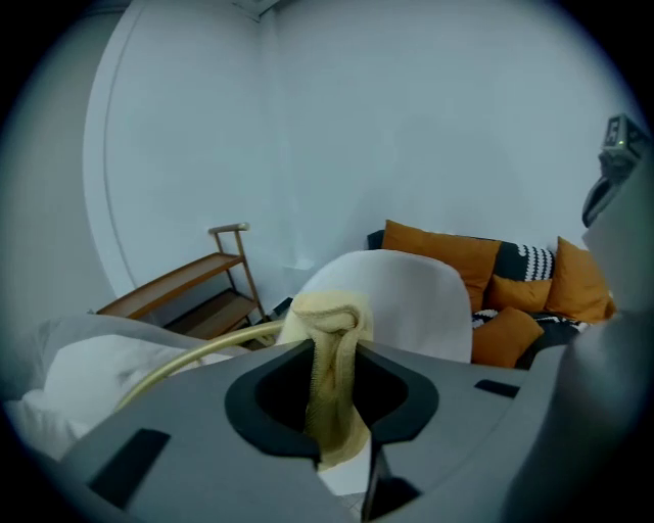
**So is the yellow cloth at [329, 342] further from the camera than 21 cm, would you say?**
nope

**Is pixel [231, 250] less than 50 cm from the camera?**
nope

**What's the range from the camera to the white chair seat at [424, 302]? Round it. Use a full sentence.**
From the look of it, the white chair seat at [424, 302] is 16 cm from the camera.

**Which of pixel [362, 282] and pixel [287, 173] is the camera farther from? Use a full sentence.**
Between pixel [287, 173] and pixel [362, 282], the one that lies farther from the camera is pixel [287, 173].

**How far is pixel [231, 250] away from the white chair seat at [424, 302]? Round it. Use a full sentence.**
Measured point to point, pixel [231, 250] and the white chair seat at [424, 302] are 94 cm apart.

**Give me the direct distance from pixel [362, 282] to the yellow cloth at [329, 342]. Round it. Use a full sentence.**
Going straight from pixel [362, 282] to the yellow cloth at [329, 342] covers 7 cm.

